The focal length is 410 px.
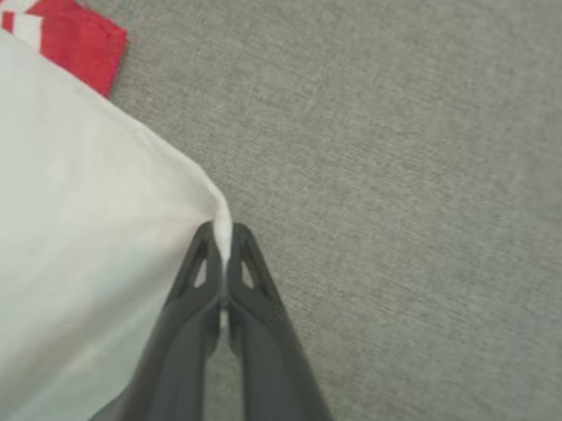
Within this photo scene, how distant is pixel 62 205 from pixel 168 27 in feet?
0.25

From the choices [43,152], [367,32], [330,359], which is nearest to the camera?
[43,152]

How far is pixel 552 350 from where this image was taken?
0.512 ft

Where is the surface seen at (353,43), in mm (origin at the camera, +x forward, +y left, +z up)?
(160, -27, 63)

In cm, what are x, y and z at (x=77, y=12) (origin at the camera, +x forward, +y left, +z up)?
(12.9, 6.9, 6.8)

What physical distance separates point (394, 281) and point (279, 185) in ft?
0.16

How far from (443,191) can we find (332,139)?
0.04 m

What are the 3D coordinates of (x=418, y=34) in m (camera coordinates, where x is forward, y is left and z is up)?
(0.166, -0.052, 0.068)

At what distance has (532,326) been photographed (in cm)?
15.6

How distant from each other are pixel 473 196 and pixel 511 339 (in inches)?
1.95

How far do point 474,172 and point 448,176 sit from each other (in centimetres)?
1.0

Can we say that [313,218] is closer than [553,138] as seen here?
Yes

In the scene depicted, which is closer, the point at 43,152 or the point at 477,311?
the point at 43,152

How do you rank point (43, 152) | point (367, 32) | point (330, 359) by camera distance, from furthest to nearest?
point (367, 32) → point (330, 359) → point (43, 152)

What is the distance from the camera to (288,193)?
14.4 centimetres

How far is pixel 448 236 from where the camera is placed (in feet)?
0.51

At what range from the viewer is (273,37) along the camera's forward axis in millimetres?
153

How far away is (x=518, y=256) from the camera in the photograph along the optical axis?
0.520ft

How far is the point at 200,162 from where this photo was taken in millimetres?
139

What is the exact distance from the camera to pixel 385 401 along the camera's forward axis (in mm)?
141

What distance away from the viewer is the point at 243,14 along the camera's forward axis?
15.2 centimetres

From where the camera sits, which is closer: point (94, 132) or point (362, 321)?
point (94, 132)

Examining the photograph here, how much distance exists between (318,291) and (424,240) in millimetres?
41
